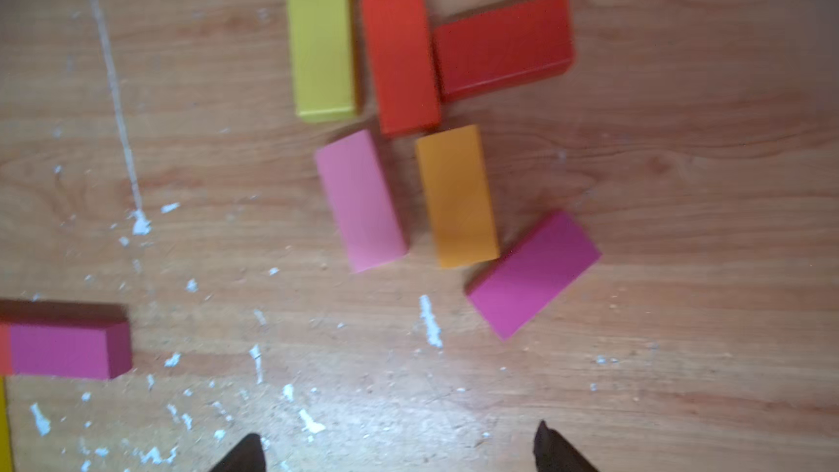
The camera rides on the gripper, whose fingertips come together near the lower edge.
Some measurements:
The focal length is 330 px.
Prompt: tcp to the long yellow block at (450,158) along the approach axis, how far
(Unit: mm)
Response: 101

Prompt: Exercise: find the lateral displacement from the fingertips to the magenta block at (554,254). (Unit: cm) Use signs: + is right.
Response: +7.3

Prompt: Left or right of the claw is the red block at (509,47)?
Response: right

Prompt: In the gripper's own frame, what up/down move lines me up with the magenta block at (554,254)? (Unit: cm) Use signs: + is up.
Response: +2.1

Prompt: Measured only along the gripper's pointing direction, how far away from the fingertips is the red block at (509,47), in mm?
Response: 115

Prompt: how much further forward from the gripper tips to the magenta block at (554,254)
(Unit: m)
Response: 0.081

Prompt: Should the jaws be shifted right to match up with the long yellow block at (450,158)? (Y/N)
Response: Y.

